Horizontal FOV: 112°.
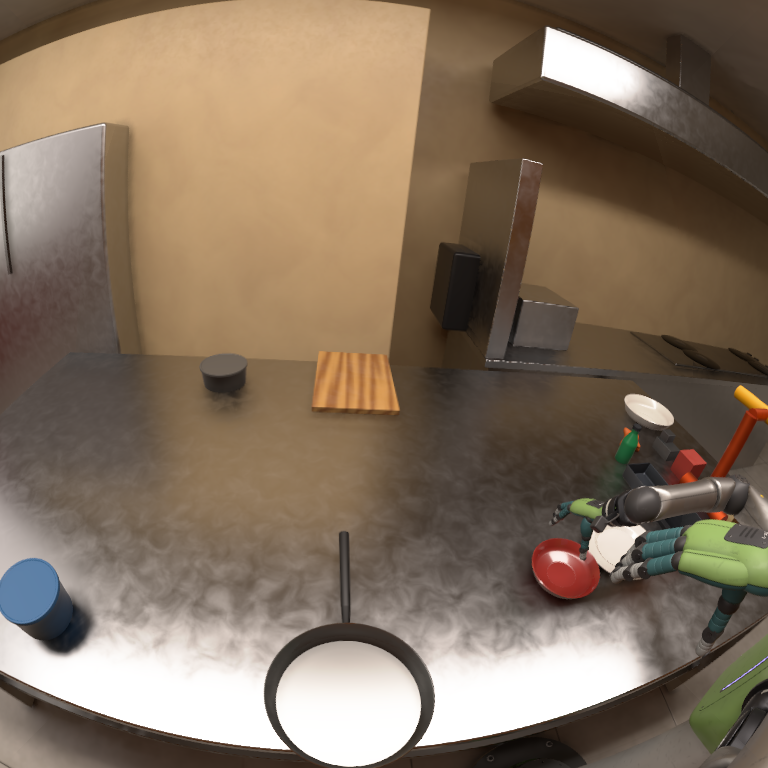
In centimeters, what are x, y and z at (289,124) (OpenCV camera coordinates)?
(-40.9, -112.4, 141.3)

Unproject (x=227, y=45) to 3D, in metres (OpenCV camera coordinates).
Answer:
(-0.689, -1.490, 1.178)

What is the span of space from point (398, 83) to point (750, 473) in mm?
4330

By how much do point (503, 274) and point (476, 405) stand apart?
1.986 feet

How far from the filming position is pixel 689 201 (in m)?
2.248

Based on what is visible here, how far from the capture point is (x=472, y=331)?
6.552ft

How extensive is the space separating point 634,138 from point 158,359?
2808mm

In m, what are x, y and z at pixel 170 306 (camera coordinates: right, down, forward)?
(-1.075, -0.390, 1.755)

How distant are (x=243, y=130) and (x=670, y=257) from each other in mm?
3131

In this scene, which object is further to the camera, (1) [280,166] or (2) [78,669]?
(1) [280,166]

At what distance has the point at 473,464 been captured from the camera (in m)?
1.155

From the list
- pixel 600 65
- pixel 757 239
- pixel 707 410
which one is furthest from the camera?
pixel 757 239

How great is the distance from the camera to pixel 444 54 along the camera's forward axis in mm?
1748

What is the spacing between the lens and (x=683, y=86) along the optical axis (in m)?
1.370

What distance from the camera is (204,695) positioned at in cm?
48.3

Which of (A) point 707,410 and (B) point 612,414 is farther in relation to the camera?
(A) point 707,410

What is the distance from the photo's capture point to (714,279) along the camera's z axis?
8.517 ft

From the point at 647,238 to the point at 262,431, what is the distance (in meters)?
2.970

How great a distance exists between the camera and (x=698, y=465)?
1075 millimetres

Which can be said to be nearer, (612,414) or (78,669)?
(78,669)

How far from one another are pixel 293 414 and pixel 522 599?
900mm

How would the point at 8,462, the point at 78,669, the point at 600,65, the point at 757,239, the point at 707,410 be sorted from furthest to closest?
the point at 757,239 > the point at 707,410 > the point at 600,65 > the point at 8,462 > the point at 78,669

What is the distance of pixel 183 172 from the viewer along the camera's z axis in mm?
1450
